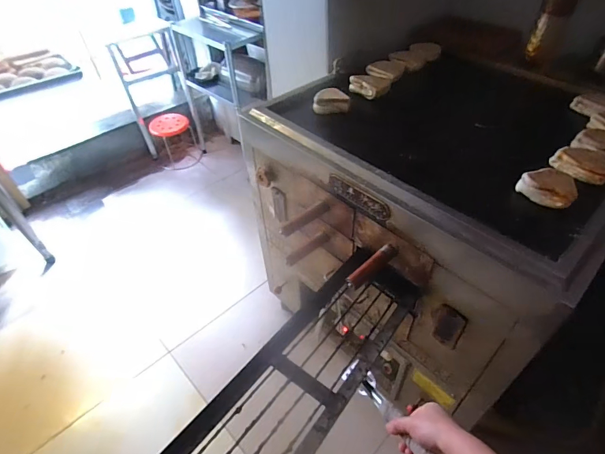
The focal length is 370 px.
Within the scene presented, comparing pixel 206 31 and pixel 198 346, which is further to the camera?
pixel 206 31

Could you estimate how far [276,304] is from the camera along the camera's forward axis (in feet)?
5.281

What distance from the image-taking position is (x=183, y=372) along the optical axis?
147.0 centimetres

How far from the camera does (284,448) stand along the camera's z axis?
0.574 meters

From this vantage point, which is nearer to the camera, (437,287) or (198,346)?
(437,287)

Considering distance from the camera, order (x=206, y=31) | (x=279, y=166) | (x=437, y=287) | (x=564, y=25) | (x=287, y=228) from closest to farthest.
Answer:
(x=437, y=287), (x=287, y=228), (x=279, y=166), (x=564, y=25), (x=206, y=31)

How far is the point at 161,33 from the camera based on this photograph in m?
2.529

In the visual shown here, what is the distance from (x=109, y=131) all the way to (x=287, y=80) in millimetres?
1587

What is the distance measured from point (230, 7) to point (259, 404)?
82.71 inches

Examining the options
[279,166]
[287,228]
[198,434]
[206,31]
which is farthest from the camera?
[206,31]

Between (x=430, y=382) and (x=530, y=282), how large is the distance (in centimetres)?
47.0

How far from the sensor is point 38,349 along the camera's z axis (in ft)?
5.346

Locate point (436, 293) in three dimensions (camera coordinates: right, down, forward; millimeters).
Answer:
(281, 138, 768)

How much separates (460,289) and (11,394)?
1.702 metres

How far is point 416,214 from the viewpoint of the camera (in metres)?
0.715

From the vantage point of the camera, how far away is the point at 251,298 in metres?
1.679

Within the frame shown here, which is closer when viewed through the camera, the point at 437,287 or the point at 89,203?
the point at 437,287

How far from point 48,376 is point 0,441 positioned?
0.236m

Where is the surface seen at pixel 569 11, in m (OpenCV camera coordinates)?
(0.806, -0.648, 1.094)

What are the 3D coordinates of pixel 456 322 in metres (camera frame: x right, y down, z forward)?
(0.326, 0.201, 0.777)

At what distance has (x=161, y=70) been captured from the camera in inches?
102.89

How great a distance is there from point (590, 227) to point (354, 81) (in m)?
0.709

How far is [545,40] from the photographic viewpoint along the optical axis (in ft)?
3.794
